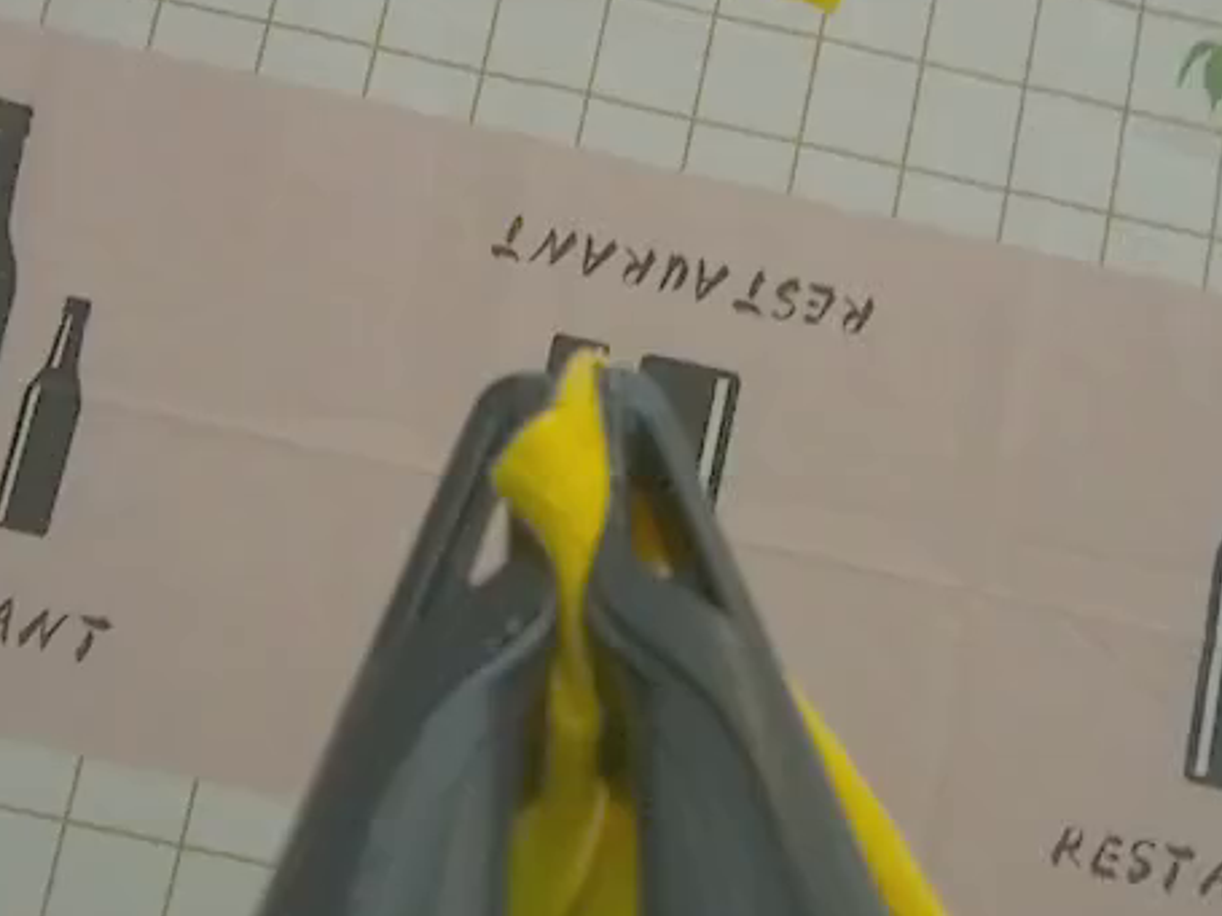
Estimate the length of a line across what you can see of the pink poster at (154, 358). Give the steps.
Physical size ~ 30.0 cm
Opposite edges: (68, 744), (219, 73)
Apparent size = sqrt((219 - 68)**2 + (744 - 73)**2) = 688 px
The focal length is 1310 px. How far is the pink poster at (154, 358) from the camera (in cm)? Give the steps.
Distance = focal length * physical size / apparent size = 1310 * 30.0 / 688 = 57.1 cm
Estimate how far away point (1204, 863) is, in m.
0.555
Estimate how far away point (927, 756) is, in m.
0.560
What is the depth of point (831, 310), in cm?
58.6
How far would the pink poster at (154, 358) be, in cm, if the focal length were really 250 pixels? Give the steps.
Distance = focal length * physical size / apparent size = 250 * 30.0 / 688 = 10.9 cm
